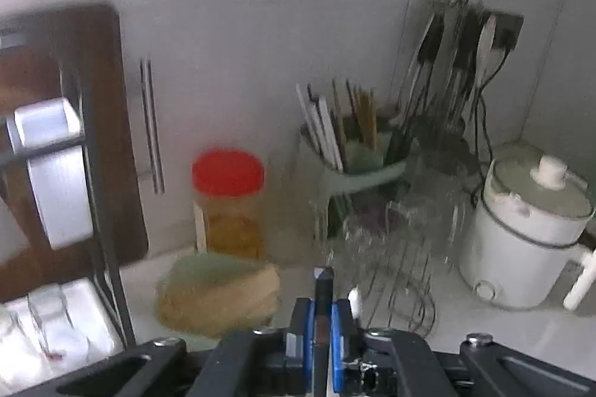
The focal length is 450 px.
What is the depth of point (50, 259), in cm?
43.1
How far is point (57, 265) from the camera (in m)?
0.438
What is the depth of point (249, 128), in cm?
62.0
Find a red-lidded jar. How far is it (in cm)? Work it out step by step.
Position in the image: (225, 176)
Endpoints: (227, 253), (228, 148)
Span in the image = sqrt((228 - 227)**2 + (253 - 148)**2) = 105 px
Physical span ~ 13.8 cm
Depth = focal length * physical span / span in the image = 450 * 13.8 / 105 = 59.1 cm
